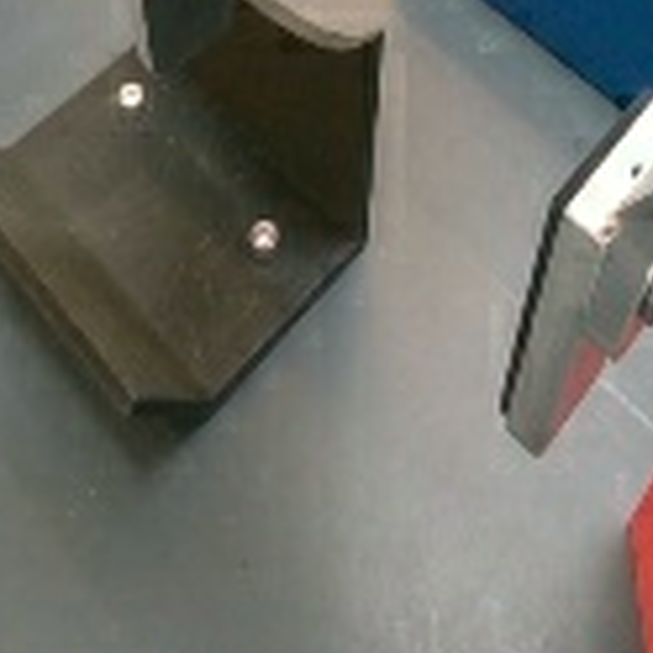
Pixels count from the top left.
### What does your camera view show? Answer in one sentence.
A dark angled bracket-like piece with two shiny screw heads is on a grey surface, with a grey, white and red part at the right and blue and red objects at the edges.

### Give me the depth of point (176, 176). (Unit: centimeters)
roughly 30.8 centimetres

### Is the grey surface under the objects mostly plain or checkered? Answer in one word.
Plain

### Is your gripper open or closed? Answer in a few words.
Can't tell for certain from this view

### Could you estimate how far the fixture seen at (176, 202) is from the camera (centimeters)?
roughly 30.2 centimetres

